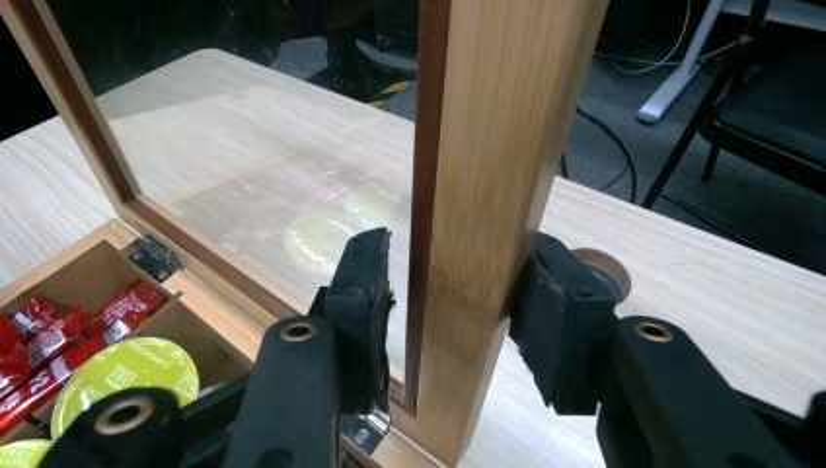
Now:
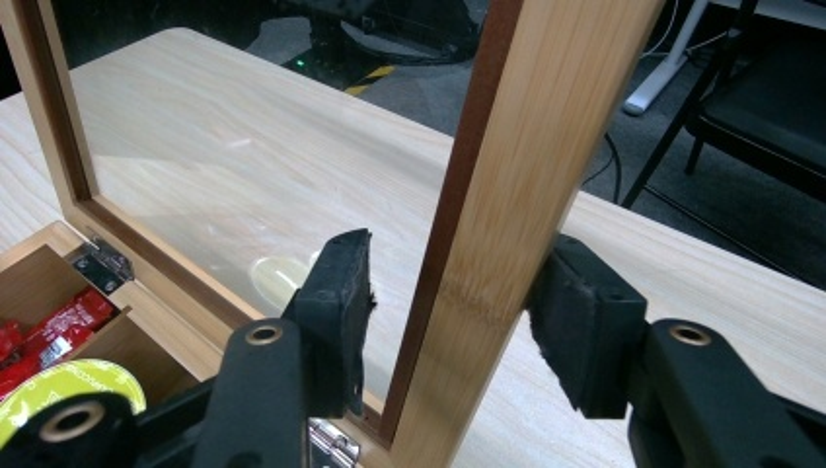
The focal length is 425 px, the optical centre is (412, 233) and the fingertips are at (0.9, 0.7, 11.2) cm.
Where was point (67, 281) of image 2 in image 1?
[122, 273]
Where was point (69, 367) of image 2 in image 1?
[131, 344]
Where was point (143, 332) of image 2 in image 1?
[194, 314]
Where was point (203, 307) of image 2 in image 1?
[243, 294]
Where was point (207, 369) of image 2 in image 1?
[254, 344]
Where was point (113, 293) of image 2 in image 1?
[166, 281]
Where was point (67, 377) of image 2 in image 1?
[130, 352]
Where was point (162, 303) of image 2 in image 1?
[209, 289]
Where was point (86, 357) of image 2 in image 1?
[145, 336]
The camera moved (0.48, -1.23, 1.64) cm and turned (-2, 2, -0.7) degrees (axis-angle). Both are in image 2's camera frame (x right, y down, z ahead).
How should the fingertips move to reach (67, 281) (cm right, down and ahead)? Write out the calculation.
In image 1: (122, 273)
Lens distortion: small
Corrected for the turn = (122, 273) rotated by (2, -2, 0.7) degrees = (100, 255)
Parallax in x = 100 − 67 = 33 px
Pixels from centre = 100 − 412 = -312 px
Depth = (focal length × move right − pixels from centre × move ahead) / parallax = (425 × 0.48 − (-312) × 1.64) / 33 = (204 − (-511.68)) / 33 = 715.68 / 33 = 21.7 cm
Right of the camera ≈ -17.8 cm
Down from the camera ≈ 2.5 cm
Offset = (right, down, depth) − fingertips = (-17.8, 2.5, 21.7) − (0.9, 0.7, 11.2) = (-18.7, 1.8, 10.5) cm
Would closing now pinch that exact spot? no
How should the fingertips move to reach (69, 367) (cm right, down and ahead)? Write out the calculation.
In image 1: (131, 344)
Lens distortion: small
Corrected for the turn = (131, 344) rotated by (2, -2, 0.7) degrees = (110, 327)
Parallax in x = 110 − 69 = 41 px
Pixels from centre = 110 − 412 = -302 px
Depth = (focal length × move right − pixels from centre × move ahead) / parallax = (425 × 0.48 − (-302) × 1.64) / 41 = (204 − (-495.28)) / 41 = 699.28 / 41 = 17.1 cm
Right of the camera ≈ -14.0 cm
Down from the camera ≈ 5.4 cm
Offset = (right, down, depth) − fingertips = (-14.0, 5.4, 17.1) − (0.9, 0.7, 11.2) = (-14.9, 4.7, 5.9) cm
Would closing now pinch that exact spot? no
